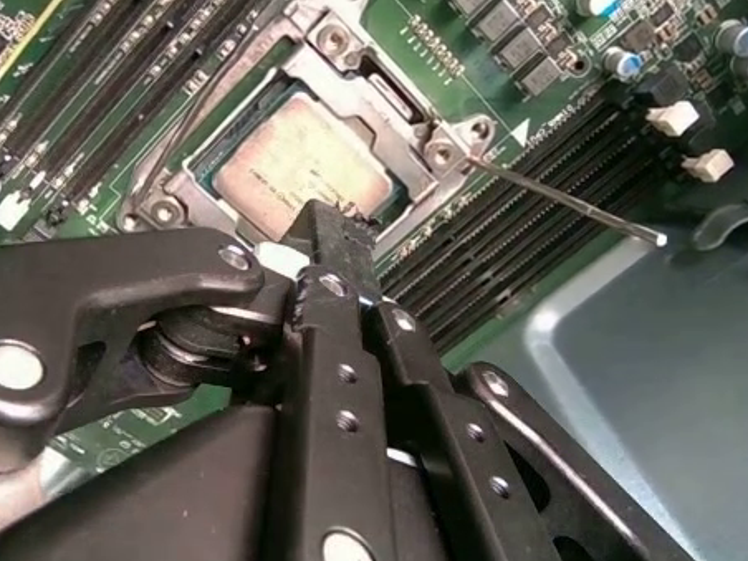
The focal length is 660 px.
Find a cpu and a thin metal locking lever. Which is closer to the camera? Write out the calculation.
Cpu: pixel (300, 166), depth ≈ 19.1 cm
Thin metal locking lever: pixel (575, 202), depth ≈ 15.3 cm
Compare the depths: 15.3 < 19.1
Answer: thin metal locking lever
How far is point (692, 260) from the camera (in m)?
0.197
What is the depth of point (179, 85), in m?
0.185
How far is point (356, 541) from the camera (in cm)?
6.8
